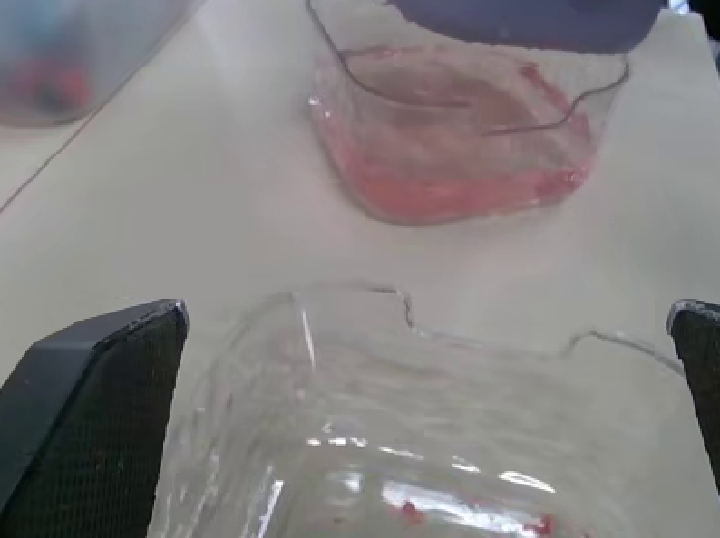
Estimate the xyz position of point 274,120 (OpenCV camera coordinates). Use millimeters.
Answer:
(-52, -90, 434)

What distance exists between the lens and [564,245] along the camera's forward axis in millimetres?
370

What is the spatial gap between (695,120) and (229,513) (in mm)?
404

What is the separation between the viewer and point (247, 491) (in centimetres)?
25.0

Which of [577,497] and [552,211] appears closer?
[577,497]

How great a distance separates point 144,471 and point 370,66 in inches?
15.57

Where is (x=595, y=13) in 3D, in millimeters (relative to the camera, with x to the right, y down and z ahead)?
(104, -113, 314)

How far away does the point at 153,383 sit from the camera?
8.7cm

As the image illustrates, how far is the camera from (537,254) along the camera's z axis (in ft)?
1.19

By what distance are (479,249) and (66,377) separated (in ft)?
1.01

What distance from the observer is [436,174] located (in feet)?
1.12

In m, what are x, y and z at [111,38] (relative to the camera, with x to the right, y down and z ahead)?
(-0.147, -0.136, 0.422)

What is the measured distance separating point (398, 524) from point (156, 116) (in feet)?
0.95

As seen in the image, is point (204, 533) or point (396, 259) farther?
point (396, 259)

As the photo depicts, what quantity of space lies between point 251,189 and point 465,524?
212 millimetres

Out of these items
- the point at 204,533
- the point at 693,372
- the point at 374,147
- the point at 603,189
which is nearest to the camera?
the point at 693,372

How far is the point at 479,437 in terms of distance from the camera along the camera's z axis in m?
0.28

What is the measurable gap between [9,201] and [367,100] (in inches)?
7.60

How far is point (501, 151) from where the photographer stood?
339 millimetres

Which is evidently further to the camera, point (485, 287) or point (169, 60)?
point (169, 60)

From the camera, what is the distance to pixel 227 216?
36.6cm

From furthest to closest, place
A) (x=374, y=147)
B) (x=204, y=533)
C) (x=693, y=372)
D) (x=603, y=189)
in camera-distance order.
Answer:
(x=603, y=189) → (x=374, y=147) → (x=204, y=533) → (x=693, y=372)

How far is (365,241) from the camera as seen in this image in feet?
1.18
